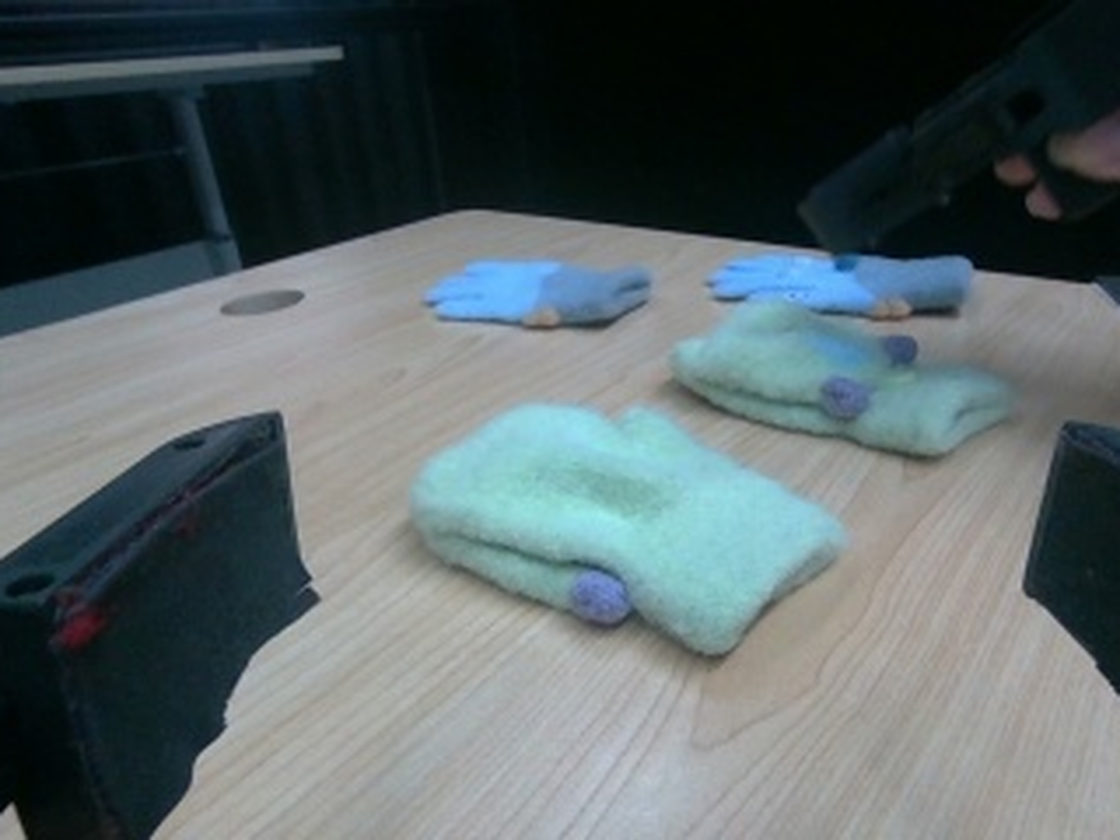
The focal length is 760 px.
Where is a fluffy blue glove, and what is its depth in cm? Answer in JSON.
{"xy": [537, 292], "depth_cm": 41.3}
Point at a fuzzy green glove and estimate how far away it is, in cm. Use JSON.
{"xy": [579, 502], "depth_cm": 21.0}
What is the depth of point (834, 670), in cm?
17.5
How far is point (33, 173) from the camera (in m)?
1.475
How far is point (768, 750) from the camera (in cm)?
15.6
